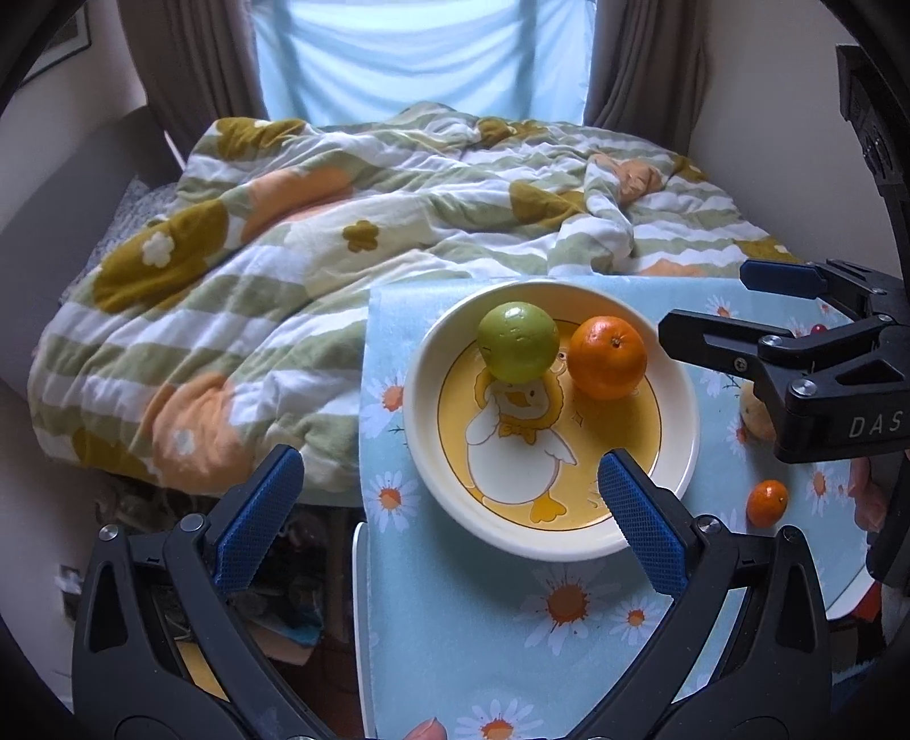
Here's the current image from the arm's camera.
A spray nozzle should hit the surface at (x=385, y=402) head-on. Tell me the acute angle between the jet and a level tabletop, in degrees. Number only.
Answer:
90
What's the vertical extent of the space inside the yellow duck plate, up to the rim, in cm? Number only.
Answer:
2.9
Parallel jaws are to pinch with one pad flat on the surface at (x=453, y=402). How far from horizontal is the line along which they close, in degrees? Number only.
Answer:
82
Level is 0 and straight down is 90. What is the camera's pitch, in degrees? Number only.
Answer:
58
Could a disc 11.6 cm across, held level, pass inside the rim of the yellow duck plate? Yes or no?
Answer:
Yes.
